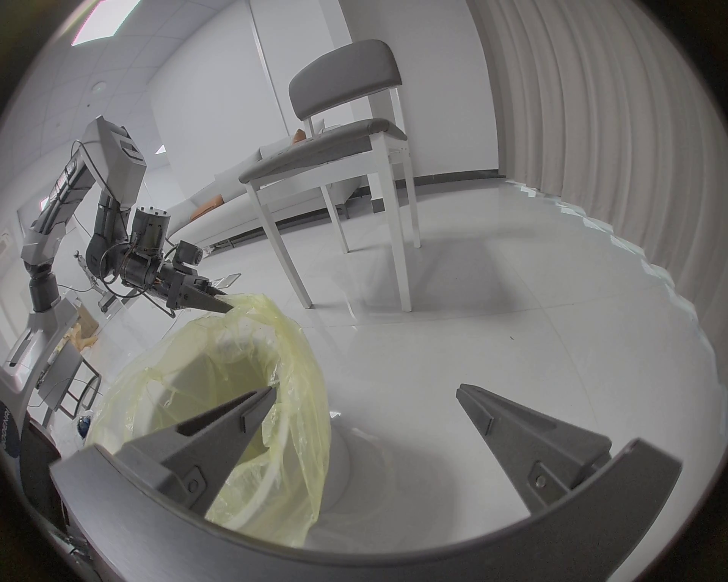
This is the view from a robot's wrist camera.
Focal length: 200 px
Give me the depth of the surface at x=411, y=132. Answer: 57.7 in
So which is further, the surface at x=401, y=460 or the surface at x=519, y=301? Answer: The surface at x=519, y=301
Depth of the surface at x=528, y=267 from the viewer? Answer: 20.3 in
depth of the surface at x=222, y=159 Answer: 68.5 in
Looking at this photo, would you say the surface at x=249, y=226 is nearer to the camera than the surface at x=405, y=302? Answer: No
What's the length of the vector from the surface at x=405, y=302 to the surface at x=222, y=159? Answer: 106.5 in
